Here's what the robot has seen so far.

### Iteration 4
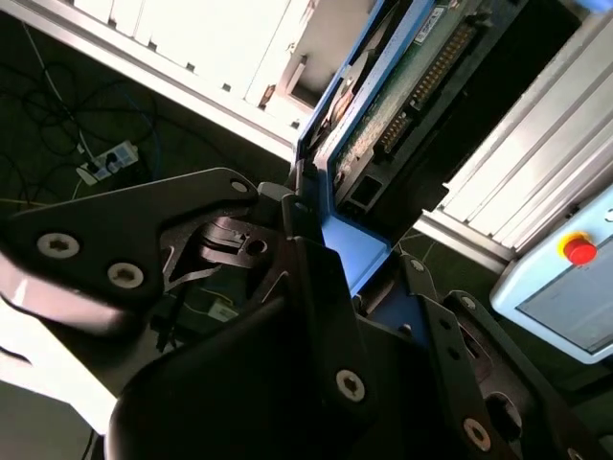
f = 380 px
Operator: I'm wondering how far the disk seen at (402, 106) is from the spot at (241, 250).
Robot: approximately 6.3 centimetres
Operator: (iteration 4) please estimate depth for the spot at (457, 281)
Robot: approximately 161.6 centimetres

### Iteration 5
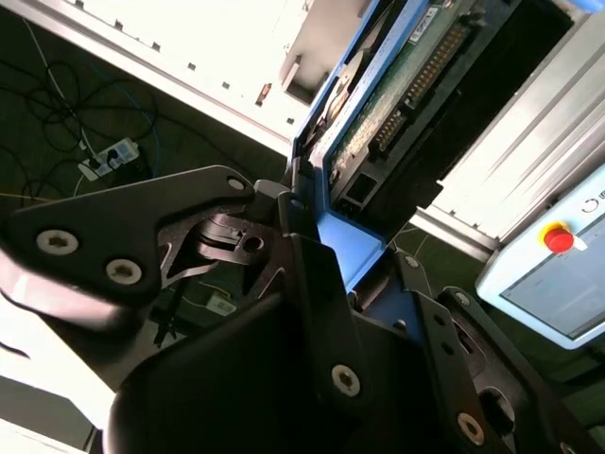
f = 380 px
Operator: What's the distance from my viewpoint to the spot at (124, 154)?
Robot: approximately 132.2 centimetres
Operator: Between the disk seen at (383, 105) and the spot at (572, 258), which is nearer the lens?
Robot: the disk seen at (383, 105)

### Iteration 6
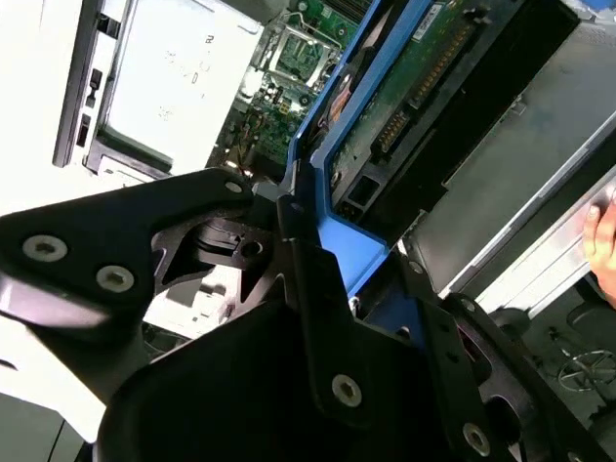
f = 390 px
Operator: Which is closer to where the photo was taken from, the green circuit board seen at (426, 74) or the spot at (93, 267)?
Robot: the spot at (93, 267)
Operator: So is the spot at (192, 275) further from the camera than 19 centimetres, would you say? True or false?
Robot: false

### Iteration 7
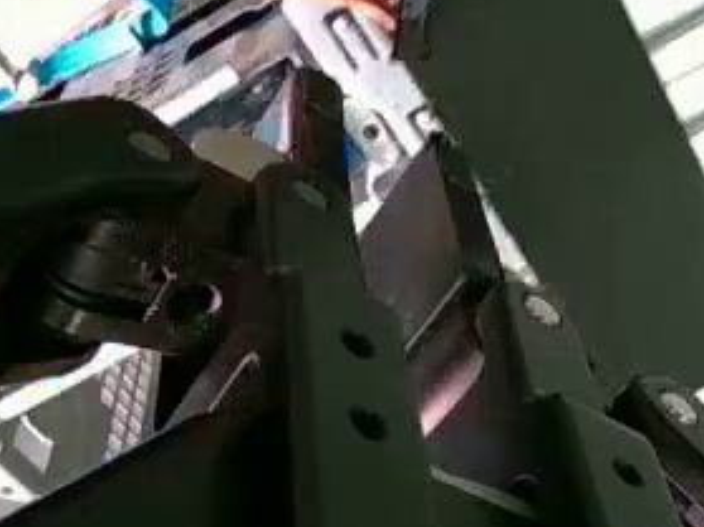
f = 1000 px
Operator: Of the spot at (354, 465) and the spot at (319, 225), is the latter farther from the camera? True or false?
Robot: true
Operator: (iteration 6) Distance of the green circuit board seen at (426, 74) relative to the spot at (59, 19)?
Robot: approximately 23.3 centimetres
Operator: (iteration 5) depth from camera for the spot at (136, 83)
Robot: approximately 120.9 centimetres
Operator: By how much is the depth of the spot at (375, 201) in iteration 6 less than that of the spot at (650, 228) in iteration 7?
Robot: 5.8 centimetres
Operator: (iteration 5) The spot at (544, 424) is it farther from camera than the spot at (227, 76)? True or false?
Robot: false
